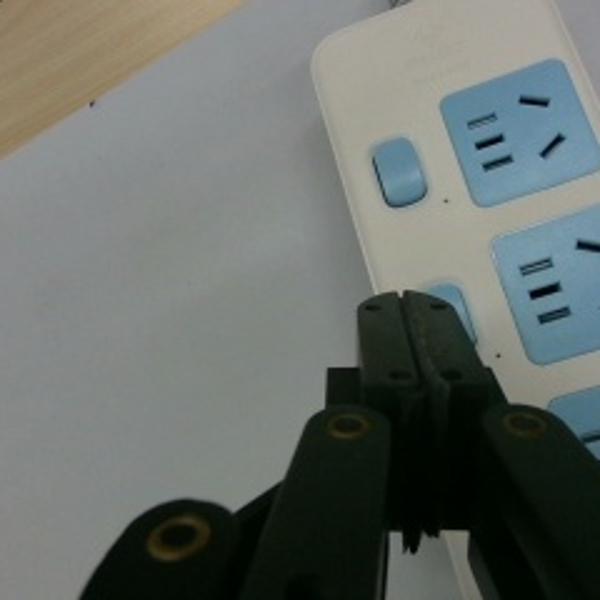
[INFO] the blue switch grasp width: 1.2 cm
[INFO] est. length of the blue switch: 1.9 cm
[INFO] distance camera to the blue switch: 14.5 cm
[INFO] Distance (the blue switch at x=396, y=171, the power strip at x=578, y=288): 5.5 cm
